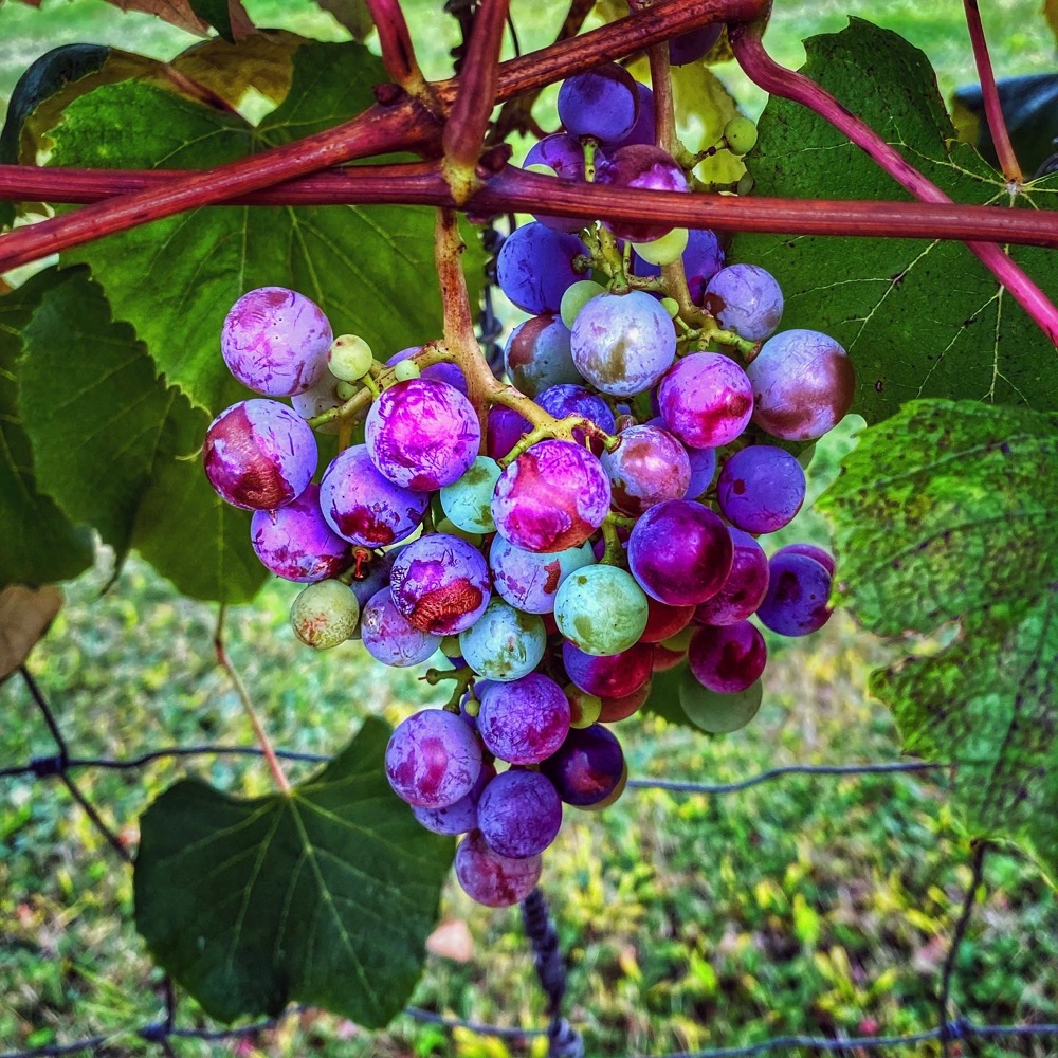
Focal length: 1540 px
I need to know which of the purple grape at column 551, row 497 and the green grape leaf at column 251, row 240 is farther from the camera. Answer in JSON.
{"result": "green grape leaf"}
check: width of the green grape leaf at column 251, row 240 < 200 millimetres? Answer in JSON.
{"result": true}
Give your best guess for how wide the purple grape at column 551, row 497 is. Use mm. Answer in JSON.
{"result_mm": 17}
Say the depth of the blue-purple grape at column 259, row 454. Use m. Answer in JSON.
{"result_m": 0.22}
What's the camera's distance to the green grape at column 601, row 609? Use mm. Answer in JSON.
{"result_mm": 221}
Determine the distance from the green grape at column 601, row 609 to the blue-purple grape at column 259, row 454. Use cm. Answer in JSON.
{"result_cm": 5}
